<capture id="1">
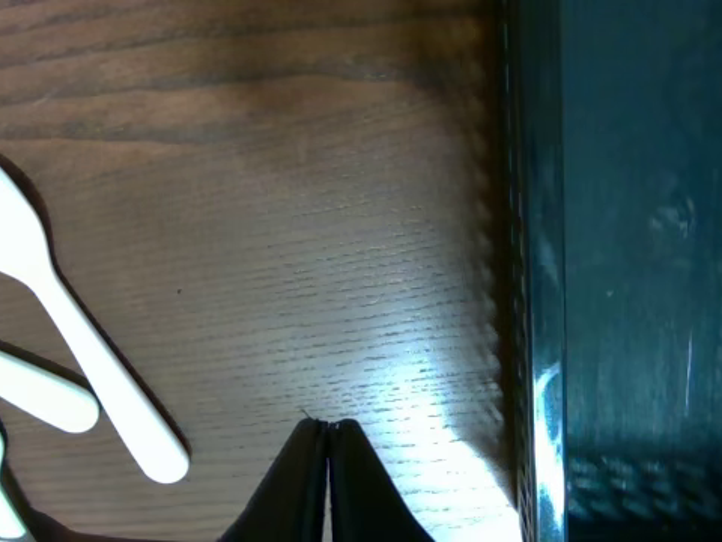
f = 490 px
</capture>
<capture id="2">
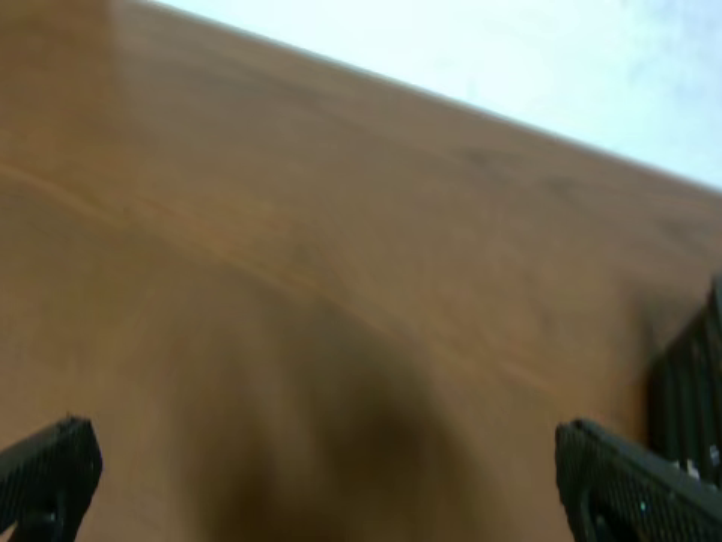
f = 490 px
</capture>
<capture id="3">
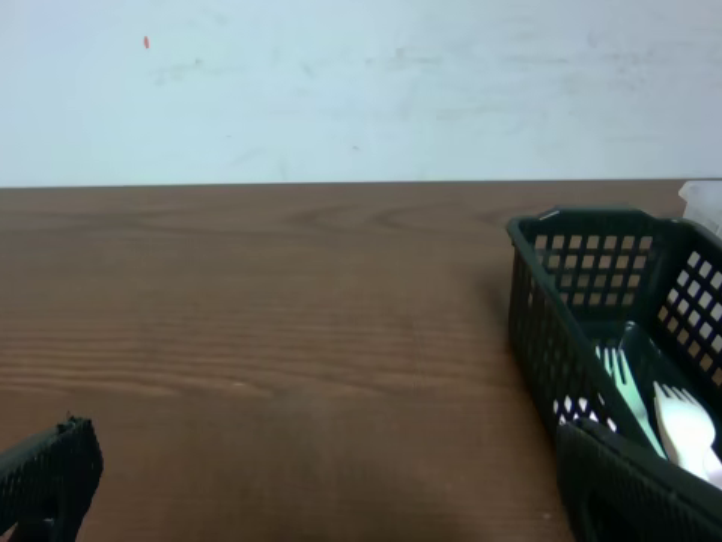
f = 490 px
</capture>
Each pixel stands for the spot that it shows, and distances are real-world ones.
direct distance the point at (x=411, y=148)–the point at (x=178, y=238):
28.8 centimeters
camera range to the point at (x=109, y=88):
52.9 centimeters
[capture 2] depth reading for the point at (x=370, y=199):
43.0 centimeters
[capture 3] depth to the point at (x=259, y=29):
50.5 centimeters
